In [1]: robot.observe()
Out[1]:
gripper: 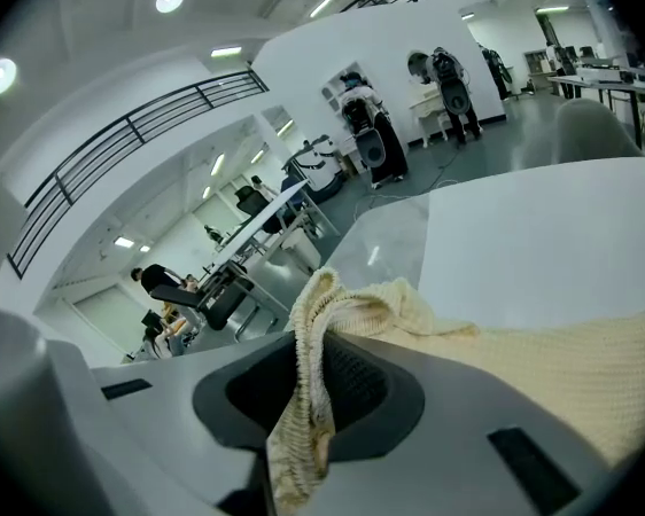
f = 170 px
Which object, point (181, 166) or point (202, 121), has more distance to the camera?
point (181, 166)
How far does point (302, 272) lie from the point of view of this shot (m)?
1.97 meters
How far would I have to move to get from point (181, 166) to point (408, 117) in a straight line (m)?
4.42 meters
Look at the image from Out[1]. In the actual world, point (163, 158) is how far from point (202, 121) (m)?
1.02 meters
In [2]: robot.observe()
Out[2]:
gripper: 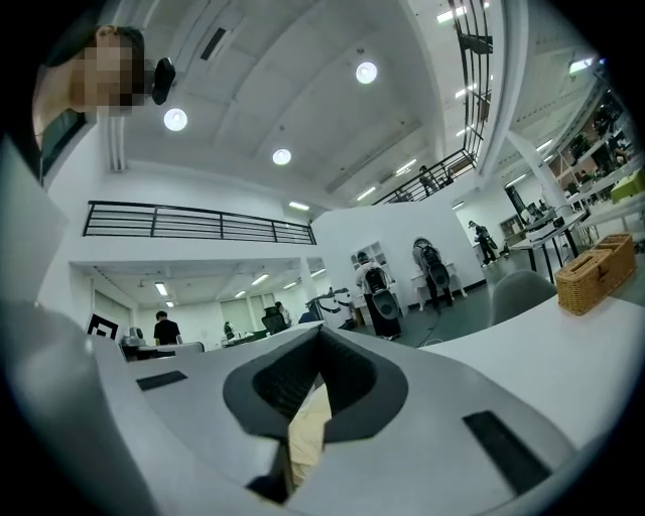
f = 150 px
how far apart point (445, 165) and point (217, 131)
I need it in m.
7.50 meters
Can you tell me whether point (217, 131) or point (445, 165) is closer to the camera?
point (217, 131)
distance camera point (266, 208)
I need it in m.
4.73 meters
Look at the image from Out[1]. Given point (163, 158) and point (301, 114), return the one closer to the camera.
point (163, 158)
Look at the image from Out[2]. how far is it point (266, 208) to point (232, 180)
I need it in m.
1.37 meters
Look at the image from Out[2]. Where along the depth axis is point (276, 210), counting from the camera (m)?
4.99 meters
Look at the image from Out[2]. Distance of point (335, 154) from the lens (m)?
5.64 meters
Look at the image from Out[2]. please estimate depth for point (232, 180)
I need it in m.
3.90 meters
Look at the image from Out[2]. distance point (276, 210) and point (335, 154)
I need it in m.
3.45 meters
